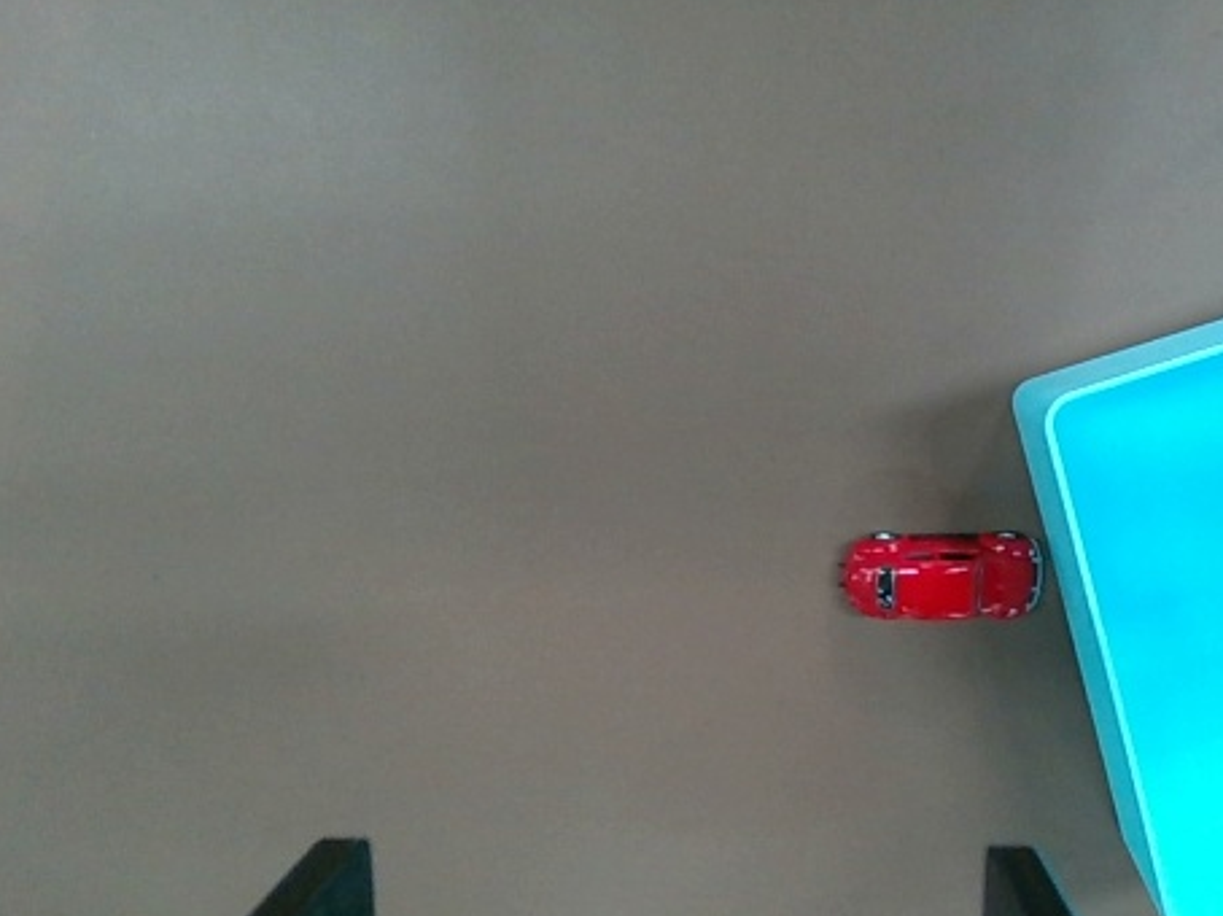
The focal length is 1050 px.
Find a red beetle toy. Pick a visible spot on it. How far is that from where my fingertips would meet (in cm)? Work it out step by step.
Where the fingertips would meet: pixel (689, 868), depth: about 16.4 cm
Red beetle toy: pixel (898, 577), depth: about 56.4 cm
Forward = object depth - fingertip depth = 56.4 - 16.4 = 40.0 cm
Right of the fingertips: about 8.7 cm
Down from the fingertips: about -1.2 cm
Distance = sqrt(forward^2 + right^2 + down^2) = sqrt(40.0^2 + 8.7^2 + (-1.2)^2) = 41.0 cm
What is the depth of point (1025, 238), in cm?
55.4
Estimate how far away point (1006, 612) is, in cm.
57.8
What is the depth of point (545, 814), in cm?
62.4
